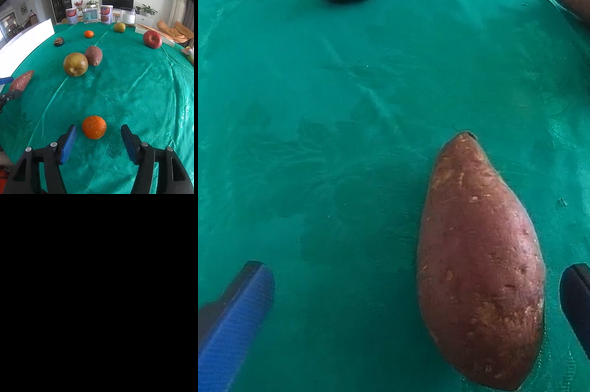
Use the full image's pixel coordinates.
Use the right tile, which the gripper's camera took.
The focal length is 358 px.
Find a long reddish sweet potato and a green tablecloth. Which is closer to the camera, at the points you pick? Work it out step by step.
Long reddish sweet potato: at (481, 261), depth ≈ 9.7 cm
Green tablecloth: at (314, 130), depth ≈ 16.3 cm
Depths: 9.7 < 16.3
Closer: long reddish sweet potato
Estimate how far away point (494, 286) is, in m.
0.09
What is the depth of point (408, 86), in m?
0.18
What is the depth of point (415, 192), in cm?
14.6
